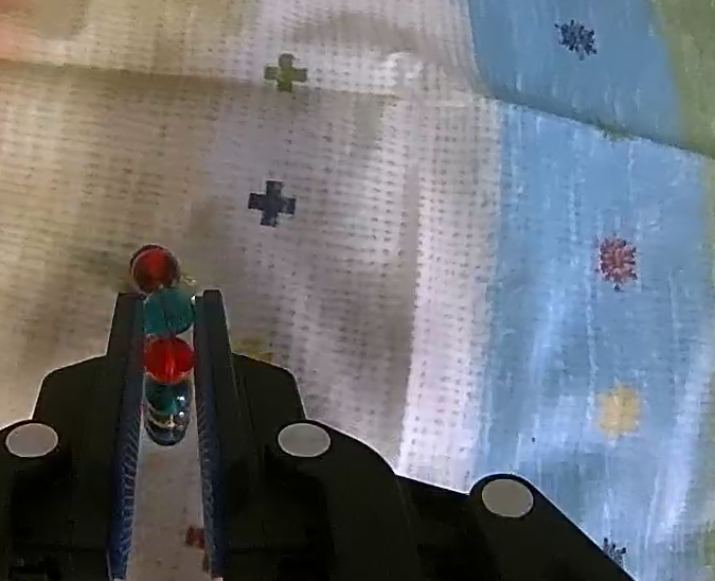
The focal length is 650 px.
viewer distance to the surface at (552,418) (centimetres)	22.6
sensor-to-surface at (261,181) distance (centimetres)	22.6
the surface at (508,192) depth estimate (centimetres)	24.5
measured depth of the surface at (250,224) (centimetres)	22.1
depth margin the surface at (710,179) over the surface at (287,219) (centimetres)	5.6
sensor-to-surface at (109,179) distance (centimetres)	21.5
